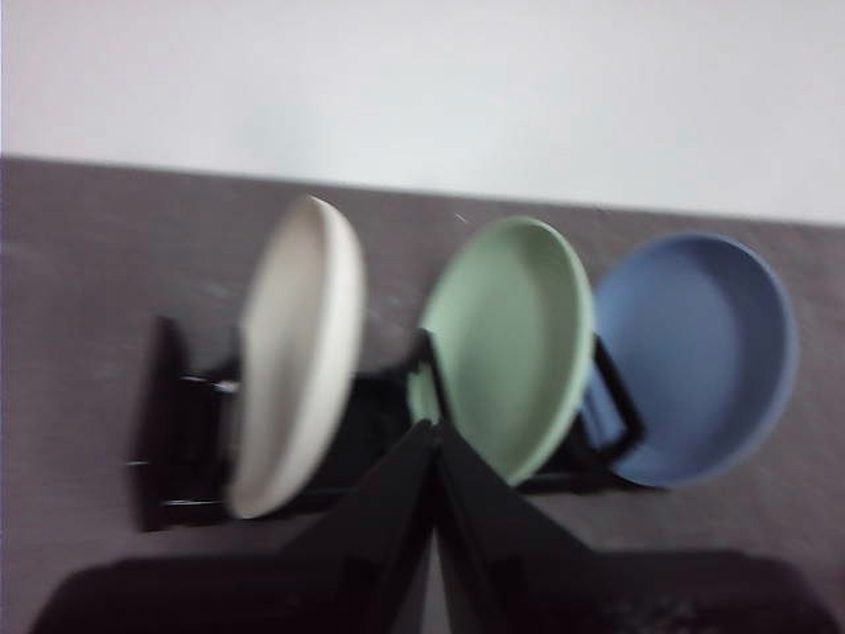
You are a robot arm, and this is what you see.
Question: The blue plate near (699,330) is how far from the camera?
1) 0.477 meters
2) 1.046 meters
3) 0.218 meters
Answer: 1) 0.477 meters

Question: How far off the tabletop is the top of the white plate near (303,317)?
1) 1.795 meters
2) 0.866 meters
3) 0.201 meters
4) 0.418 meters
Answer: 3) 0.201 meters

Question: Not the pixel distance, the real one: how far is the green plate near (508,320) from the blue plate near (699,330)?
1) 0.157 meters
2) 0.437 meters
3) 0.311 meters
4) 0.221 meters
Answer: 1) 0.157 meters

